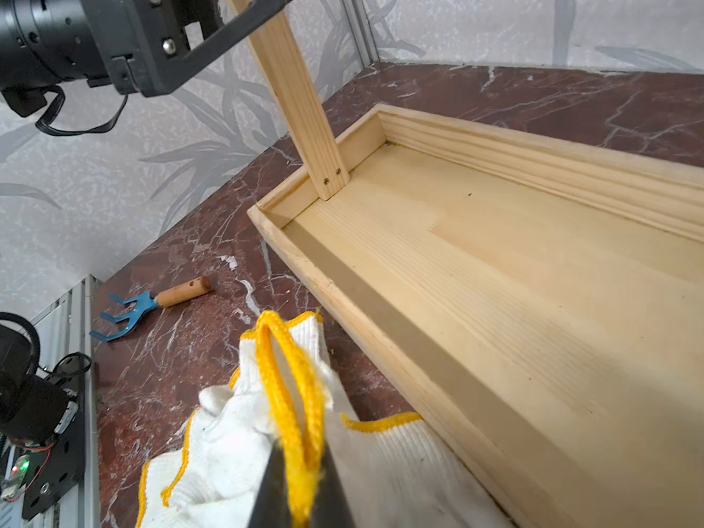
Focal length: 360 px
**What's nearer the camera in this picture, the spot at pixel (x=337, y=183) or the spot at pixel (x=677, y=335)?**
spot at pixel (x=677, y=335)

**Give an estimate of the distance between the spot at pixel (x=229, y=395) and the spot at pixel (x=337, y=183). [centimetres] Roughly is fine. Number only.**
29

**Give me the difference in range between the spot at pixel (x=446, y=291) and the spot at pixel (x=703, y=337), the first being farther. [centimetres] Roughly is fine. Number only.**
8

